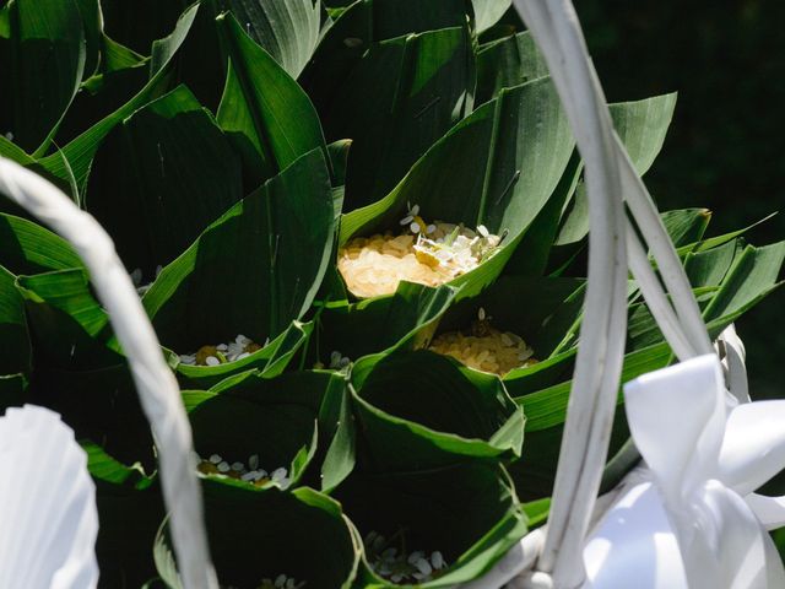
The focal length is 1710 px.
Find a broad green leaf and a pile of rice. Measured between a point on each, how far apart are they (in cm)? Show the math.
Broad green leaf: pixel (485, 174), depth ≈ 77.1 cm
Pile of rice: pixel (413, 255), depth ≈ 75.3 cm
Gap across the image ≈ 4.9 cm
Depth gap = 77.1 − 75.3 = 1.8 cm
Distance = √(gap across the image² + depth gap²) = √(4.9² + 1.8²) = 5.2 cm
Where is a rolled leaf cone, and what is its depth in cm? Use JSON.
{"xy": [261, 426], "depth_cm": 68.8}
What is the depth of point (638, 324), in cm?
72.6
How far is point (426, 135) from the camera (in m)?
0.790
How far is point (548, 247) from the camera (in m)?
0.738
